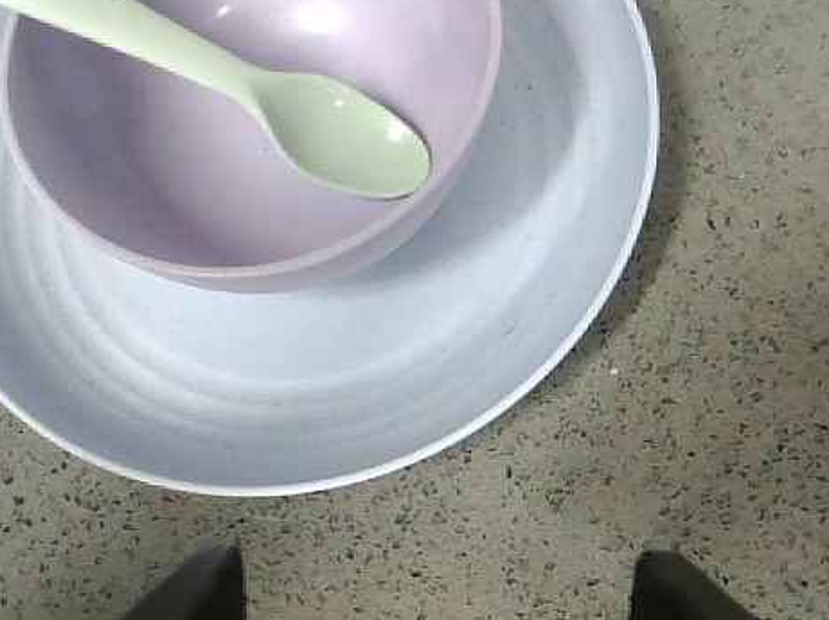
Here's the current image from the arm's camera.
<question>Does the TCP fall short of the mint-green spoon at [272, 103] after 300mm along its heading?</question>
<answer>no</answer>
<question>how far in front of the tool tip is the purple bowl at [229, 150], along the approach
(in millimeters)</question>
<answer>194mm.</answer>
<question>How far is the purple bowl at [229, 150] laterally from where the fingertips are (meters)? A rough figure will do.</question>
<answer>Just about 0.07m left.</answer>
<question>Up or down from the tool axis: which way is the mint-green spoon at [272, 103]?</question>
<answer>The gripper should go up.</answer>
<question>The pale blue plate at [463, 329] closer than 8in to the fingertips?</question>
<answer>yes</answer>
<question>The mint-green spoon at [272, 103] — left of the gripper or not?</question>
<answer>yes</answer>
